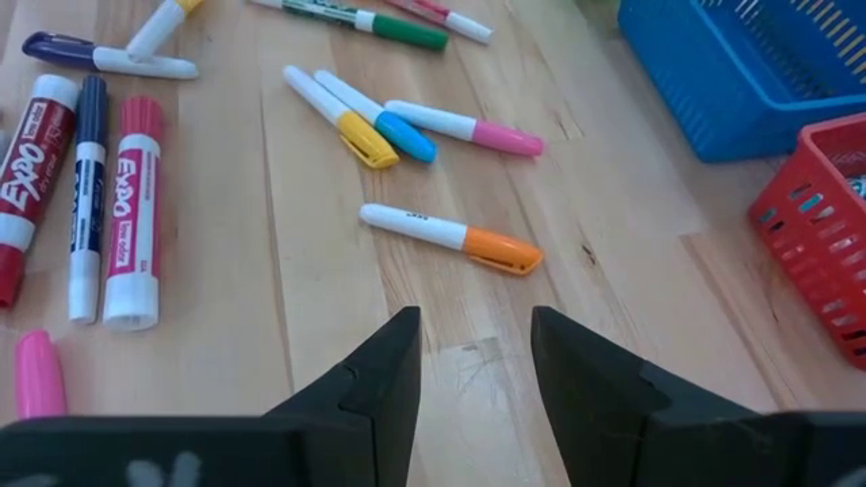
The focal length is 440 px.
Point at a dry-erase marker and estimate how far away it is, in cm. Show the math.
Location: (494, 249)
Edge pixels: (361, 205), (537, 264)
Size in the image = √((537 - 361)² + (264 - 205)²) = 186 px
Real size ≈ 8.7 cm
Depth = focal length · real size / size in the image = 440 · 8.7 / 186 = 20.6 cm
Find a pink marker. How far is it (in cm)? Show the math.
Location: (501, 137)
Edge pixels: (386, 108), (543, 149)
Size in the image = √((543 - 386)² + (149 - 108)²) = 162 px
Real size ≈ 8.8 cm
Depth = focal length · real size / size in the image = 440 · 8.8 / 162 = 23.9 cm
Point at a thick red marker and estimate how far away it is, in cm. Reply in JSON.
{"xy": [43, 135], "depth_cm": 20.2}
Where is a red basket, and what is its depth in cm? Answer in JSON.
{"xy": [807, 211], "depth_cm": 19.6}
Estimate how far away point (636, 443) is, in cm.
6.0
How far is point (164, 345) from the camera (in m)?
0.18
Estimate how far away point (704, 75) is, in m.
0.23
